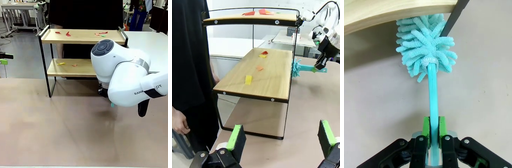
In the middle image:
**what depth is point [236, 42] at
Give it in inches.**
Approx. 56.5 inches.

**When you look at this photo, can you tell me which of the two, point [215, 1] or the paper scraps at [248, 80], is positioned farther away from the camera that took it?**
Point [215, 1].

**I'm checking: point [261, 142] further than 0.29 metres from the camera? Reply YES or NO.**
YES.

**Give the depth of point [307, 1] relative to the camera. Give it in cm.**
Approx. 272.6 centimetres.

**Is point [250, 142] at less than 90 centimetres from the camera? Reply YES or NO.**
YES.

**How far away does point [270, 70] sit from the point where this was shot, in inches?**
Approx. 17.7 inches.

